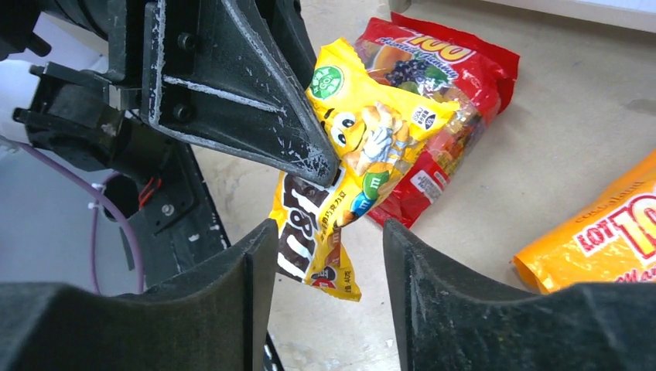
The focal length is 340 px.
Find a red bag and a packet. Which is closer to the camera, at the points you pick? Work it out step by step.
Red bag: pixel (427, 58), depth ≈ 25.2 cm
Packet: pixel (379, 120), depth ≈ 13.2 cm
Compare the depths: 13.2 < 25.2
Closer to the camera: packet
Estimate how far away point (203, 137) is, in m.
0.14
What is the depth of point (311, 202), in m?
0.15
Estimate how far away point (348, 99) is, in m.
0.14
